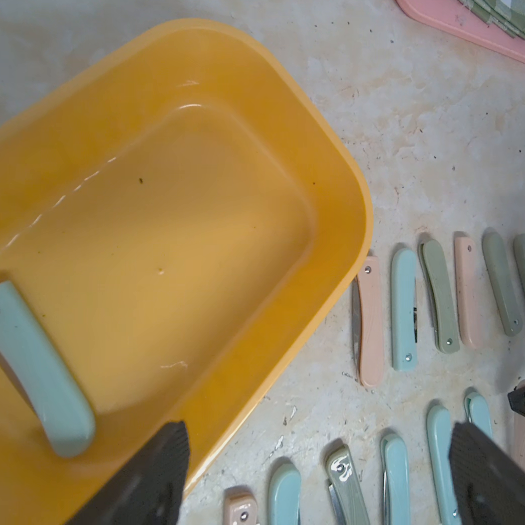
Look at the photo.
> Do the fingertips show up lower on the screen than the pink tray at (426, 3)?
Yes.
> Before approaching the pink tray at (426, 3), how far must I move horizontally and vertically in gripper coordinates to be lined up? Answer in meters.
0.120 meters right / 0.130 meters up.
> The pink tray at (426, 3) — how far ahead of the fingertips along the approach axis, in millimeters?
~336 millimeters.
